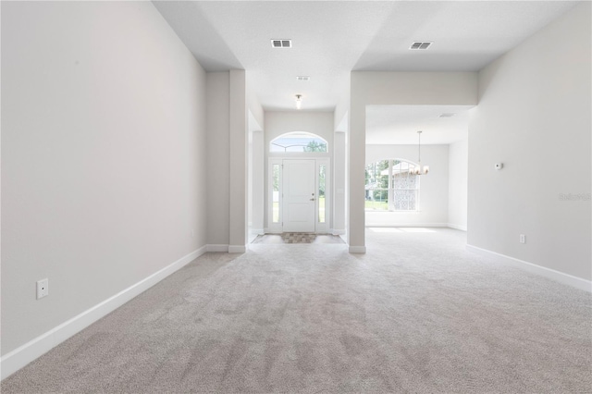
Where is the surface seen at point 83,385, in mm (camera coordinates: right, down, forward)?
(-1105, 979, 1470)

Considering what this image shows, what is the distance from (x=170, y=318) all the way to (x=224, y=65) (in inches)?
155

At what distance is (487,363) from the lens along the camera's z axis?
1682mm

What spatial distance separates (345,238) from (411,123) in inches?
129

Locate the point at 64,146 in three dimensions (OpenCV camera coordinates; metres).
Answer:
(-1.57, -0.34, 1.91)

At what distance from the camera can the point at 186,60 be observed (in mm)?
4035

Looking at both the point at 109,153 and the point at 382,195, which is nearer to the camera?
the point at 109,153

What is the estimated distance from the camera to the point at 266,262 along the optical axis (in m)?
4.21

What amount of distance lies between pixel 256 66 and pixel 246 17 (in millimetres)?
1302

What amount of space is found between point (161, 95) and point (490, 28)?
4.12 m

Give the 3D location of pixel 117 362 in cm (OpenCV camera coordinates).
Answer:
(-106, 98, 167)

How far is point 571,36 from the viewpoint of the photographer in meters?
3.20

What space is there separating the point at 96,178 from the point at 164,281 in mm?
1526

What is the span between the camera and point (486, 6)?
3.14 meters

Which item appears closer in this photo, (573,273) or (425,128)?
(573,273)

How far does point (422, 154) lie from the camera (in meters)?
9.73

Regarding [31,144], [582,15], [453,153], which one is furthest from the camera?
[453,153]

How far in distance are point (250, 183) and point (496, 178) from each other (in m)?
5.53

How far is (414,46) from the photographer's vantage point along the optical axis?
13.2 feet

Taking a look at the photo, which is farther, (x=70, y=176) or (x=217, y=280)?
(x=217, y=280)

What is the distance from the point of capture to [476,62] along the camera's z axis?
4520 mm

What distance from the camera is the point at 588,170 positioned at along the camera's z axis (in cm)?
302

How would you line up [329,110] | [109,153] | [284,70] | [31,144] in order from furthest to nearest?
[329,110]
[284,70]
[109,153]
[31,144]
